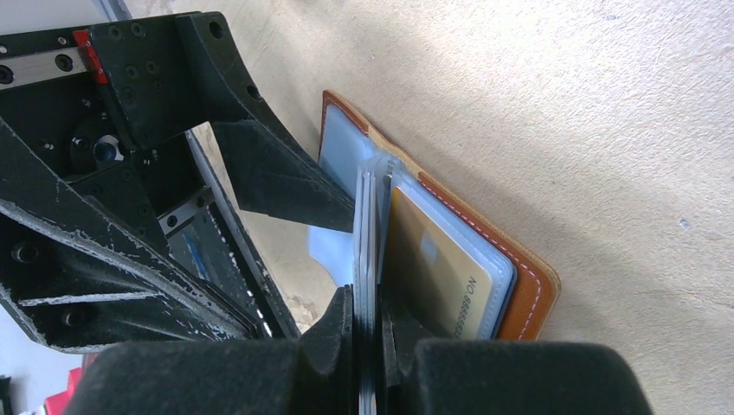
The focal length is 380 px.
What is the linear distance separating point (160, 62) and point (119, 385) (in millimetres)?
176

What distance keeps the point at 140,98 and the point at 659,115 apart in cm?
19.9

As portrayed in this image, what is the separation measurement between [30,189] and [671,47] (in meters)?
0.195

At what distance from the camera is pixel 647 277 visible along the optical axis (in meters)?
0.127

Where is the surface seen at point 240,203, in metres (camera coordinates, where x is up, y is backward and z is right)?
(0.005, -0.210, -0.075)

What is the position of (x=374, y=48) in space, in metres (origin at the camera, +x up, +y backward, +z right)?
(0.085, -0.195, 0.000)

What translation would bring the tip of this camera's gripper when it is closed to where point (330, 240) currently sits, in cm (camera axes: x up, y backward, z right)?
(1.1, -5.9, -2.2)

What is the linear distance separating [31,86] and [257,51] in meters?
0.155

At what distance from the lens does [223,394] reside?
31 mm

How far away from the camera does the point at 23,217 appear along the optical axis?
10.4cm

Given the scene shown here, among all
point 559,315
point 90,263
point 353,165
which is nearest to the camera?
point 90,263

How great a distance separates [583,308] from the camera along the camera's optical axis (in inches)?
5.59

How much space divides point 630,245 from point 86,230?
0.575ft

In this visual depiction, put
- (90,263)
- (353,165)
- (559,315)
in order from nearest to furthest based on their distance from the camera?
(90,263)
(559,315)
(353,165)

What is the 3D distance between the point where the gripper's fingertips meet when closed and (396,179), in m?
0.042

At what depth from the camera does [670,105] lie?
117 mm

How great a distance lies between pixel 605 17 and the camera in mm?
125

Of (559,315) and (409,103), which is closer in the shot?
(559,315)

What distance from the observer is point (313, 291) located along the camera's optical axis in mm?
260

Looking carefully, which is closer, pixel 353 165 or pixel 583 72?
pixel 583 72

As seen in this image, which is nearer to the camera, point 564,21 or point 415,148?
point 564,21

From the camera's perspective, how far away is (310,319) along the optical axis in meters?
0.268

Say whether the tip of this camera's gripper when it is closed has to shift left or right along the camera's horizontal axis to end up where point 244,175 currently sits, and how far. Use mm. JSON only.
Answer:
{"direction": "left", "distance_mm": 66}

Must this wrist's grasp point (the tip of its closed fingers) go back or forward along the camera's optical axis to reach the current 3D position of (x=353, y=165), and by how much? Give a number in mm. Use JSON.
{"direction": "forward", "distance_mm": 28}

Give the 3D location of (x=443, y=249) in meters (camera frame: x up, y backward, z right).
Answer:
(-0.012, -0.125, 0.023)

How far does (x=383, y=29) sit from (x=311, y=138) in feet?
0.267

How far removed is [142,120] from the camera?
0.535ft
